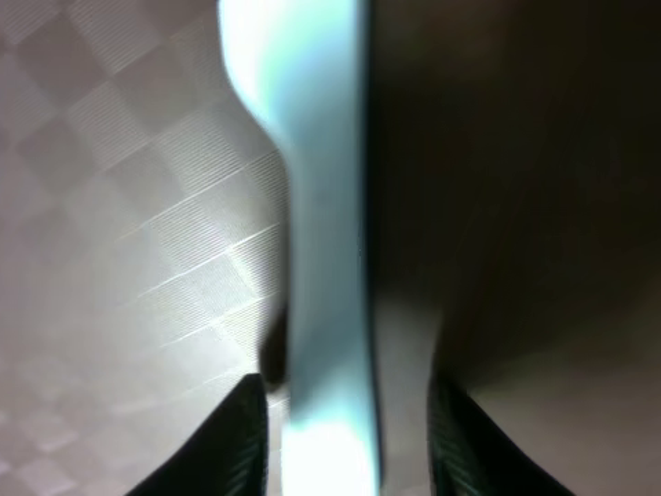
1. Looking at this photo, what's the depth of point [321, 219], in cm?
8.6 cm
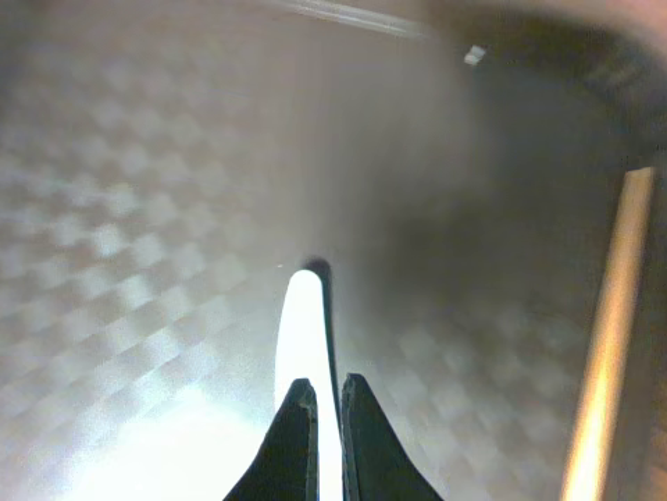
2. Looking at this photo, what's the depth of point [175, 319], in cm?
18.6 cm
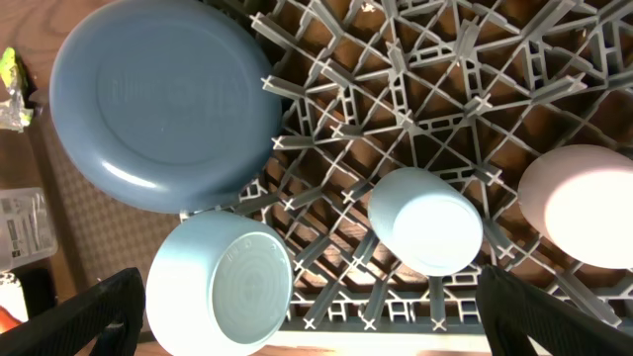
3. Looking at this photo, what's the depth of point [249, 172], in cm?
30.0 cm
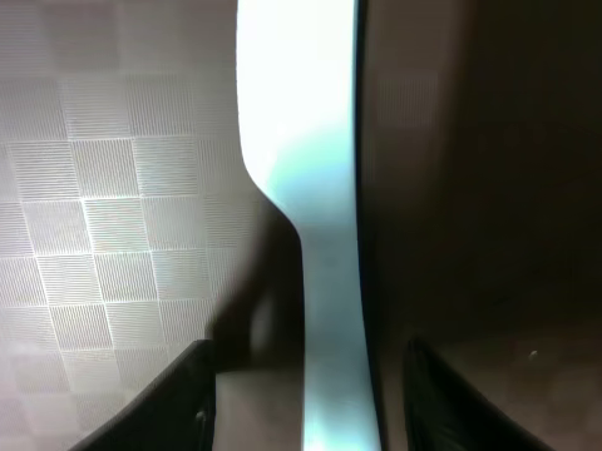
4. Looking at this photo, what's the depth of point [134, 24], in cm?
7.8 cm
